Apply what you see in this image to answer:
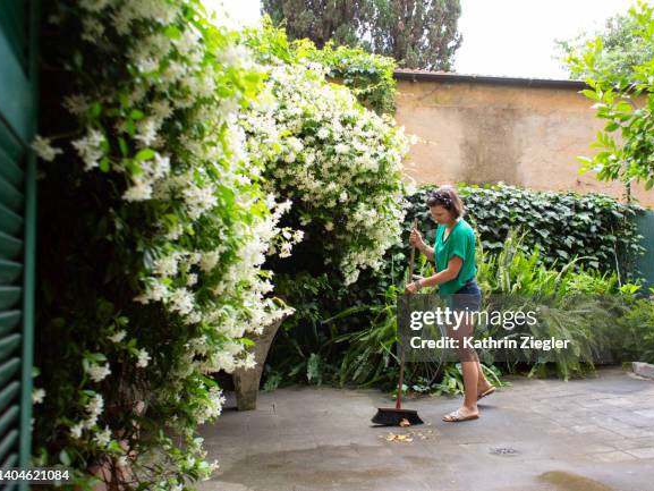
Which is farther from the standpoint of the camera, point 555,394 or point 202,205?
point 555,394

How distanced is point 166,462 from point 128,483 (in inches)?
8.2

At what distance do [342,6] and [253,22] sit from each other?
15800 mm

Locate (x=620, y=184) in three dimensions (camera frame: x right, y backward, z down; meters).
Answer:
(5.70, -11.43, -1.19)

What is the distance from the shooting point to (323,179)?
4587mm

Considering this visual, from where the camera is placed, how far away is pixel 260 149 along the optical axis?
3.94m

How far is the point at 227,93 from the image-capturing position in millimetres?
1879

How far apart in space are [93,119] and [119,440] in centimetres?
125

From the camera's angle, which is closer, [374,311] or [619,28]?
[374,311]

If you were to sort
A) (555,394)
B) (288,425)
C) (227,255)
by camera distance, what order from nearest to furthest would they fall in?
(227,255) < (288,425) < (555,394)

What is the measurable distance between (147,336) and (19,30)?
1.08 m

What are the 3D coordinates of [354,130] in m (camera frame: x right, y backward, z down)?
(0.21, -4.63, -0.89)

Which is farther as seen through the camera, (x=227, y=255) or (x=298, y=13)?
(x=298, y=13)

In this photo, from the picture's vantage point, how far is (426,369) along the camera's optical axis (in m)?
6.00

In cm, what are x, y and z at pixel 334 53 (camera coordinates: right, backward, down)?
(12, -891, -288)

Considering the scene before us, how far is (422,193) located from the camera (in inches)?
285

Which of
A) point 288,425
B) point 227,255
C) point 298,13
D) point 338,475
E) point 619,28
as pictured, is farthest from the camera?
point 619,28

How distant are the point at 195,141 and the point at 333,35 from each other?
1859cm

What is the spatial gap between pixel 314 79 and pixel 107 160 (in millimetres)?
3678

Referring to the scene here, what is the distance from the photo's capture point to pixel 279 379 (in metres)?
6.14

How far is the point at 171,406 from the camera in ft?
7.78

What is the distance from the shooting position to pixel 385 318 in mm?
6496

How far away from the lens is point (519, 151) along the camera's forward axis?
11.3 meters
